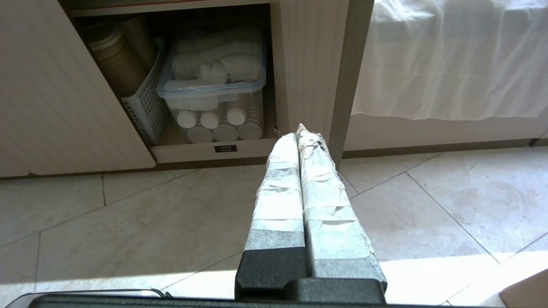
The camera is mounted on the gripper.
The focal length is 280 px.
The camera's distance to the surface at (519, 76) comes out to 28 in.
The camera's distance to the surface at (260, 52) comes out to 35 in.
The camera's distance to the surface at (399, 260) comes out to 29 in.
The camera's distance to the surface at (23, 34) comes out to 22 in.
The camera's distance to the surface at (24, 78) comes out to 25 in.
